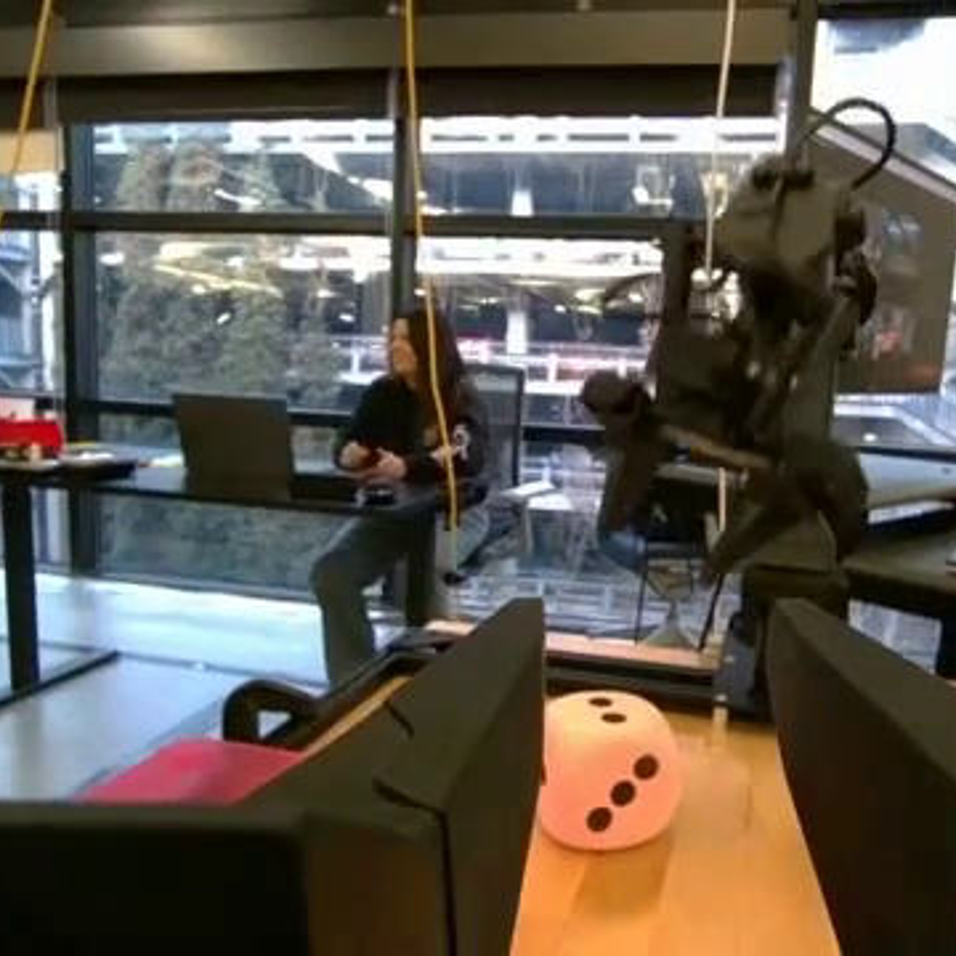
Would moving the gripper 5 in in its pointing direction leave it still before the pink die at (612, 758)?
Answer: Yes
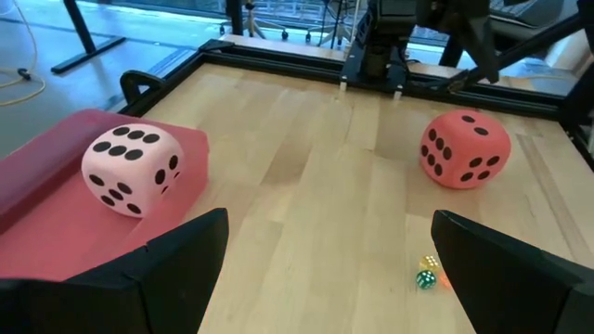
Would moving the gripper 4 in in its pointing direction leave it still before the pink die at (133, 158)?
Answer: Yes
